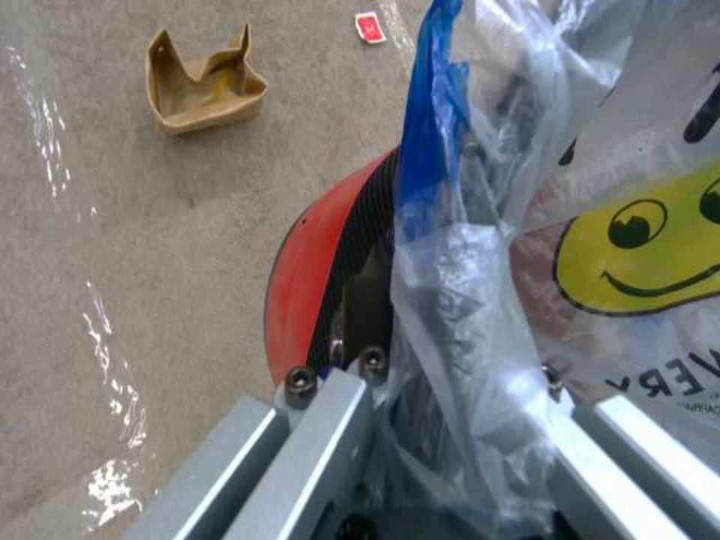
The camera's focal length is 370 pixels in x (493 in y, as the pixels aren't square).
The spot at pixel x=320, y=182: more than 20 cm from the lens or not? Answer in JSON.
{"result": true}
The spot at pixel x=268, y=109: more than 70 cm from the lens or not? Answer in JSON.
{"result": false}
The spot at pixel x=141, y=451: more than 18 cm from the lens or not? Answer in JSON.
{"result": true}
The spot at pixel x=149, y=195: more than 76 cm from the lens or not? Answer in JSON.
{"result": false}
